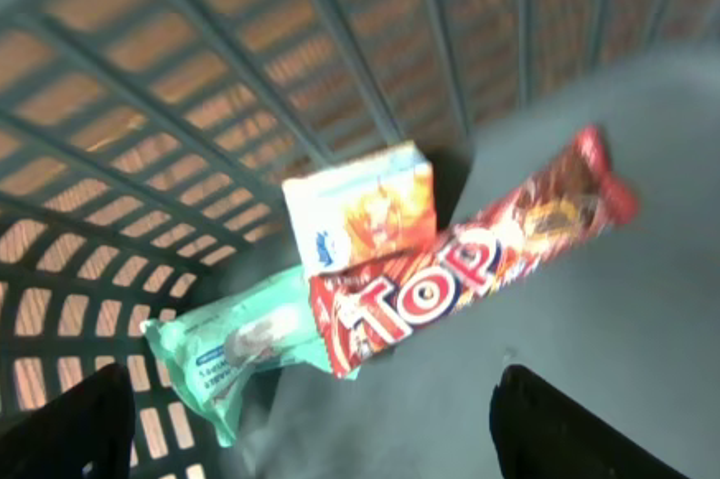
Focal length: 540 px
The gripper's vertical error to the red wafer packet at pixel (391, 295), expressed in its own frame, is 8.6 cm down.
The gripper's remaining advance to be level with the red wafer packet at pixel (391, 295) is 14.9 cm.
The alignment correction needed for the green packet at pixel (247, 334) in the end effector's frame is 3.4 cm left and 11.7 cm down.
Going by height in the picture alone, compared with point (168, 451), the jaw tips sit higher.
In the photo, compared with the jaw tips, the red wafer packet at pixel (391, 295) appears higher.
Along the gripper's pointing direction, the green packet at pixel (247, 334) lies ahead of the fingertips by 15.7 cm.
